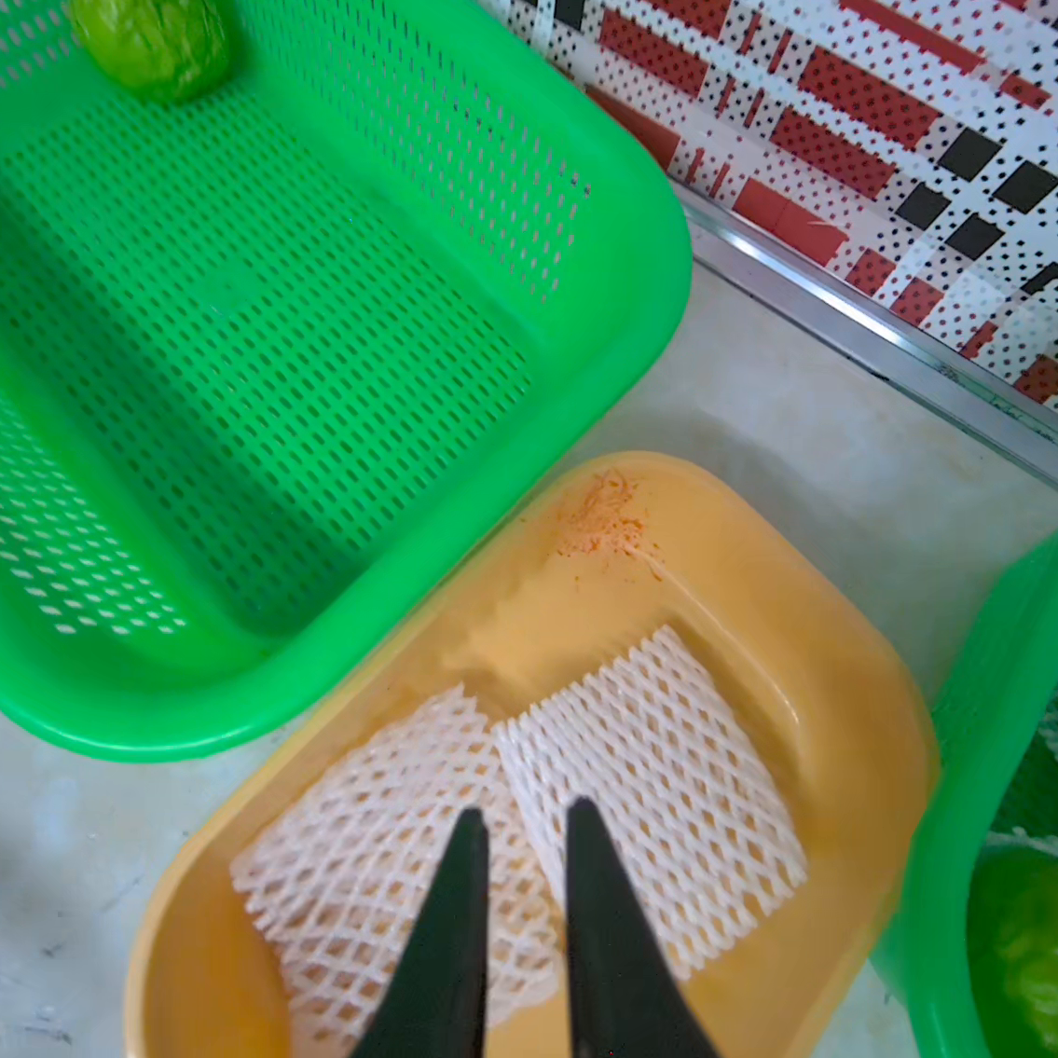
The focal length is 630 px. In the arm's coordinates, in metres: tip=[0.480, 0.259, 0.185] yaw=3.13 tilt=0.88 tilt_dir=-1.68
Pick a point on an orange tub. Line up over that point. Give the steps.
Orange tub: pixel (636, 547)
Spot straight below the gripper: (471, 810)
Gap right in the image ≈ 0.072 m
Gap up in the image ≈ 0.102 m
Image right, in the arm's axes = (cos(yaw), sin(yaw)) = (cos(3.13), sin(3.13)) = (-1.000, 0.012)
Image up, in the arm's axes = (-sin(yaw), cos(yaw)) = (-0.012, -1.000)
Move = gap right * image right + gap up * image up = 0.072 * (-1.000, 0.012) + 0.102 * (-0.012, -1.000) = (-0.073, -0.101) m
New position = tip + move = (0.480, 0.259) + (-0.073, -0.101) = (0.407, 0.158) m
Length of the move = sqrt((-0.073)^2 + (-0.101)^2) = 0.125 m
Already lined up (within 0.02 m)? 0.125 >= 0.02, so no
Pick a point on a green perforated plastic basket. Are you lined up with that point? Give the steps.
Green perforated plastic basket: pixel (176, 369)
Spot straight below the gripper: (471, 810)
Gap right in the image ≈ -0.146 m
Gap up in the image ≈ 0.177 m
Image right, in the arm's axes = (cos(yaw), sin(yaw)) = (cos(3.13), sin(3.13)) = (-1.000, 0.012)
Image up, in the arm's axes = (-sin(yaw), cos(yaw)) = (-0.012, -1.000)
Move = gap right * image right + gap up * image up = -0.146 * (-1.000, 0.012) + 0.177 * (-0.012, -1.000) = (0.144, -0.179) m
New position = tip + move = (0.480, 0.259) + (0.144, -0.179) = (0.624, 0.080) m
Length of the move = sqrt(0.144^2 + (-0.179)^2) = 0.230 m
Lined up (within 0.02 m)? 0.230 >= 0.02, so no
